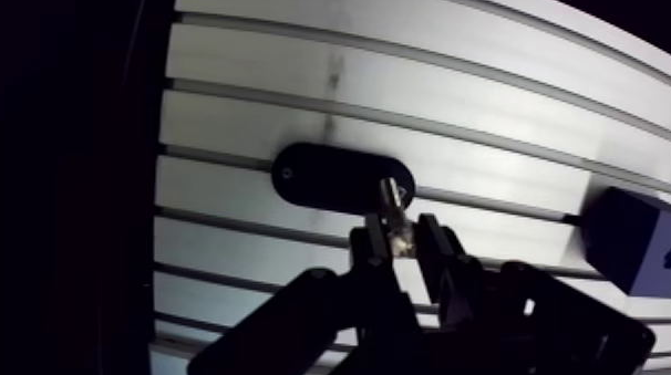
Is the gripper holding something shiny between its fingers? Yes, a small shiny metal piece is between the gripper's fingers.
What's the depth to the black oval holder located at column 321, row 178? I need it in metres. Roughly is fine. 0.30
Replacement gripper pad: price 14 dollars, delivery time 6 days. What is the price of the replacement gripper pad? The replacement gripper pad costs 14 dollars.
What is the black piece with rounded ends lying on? The slotted metal surface
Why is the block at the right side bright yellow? The block at the right side is not yellow; it is dark blue.
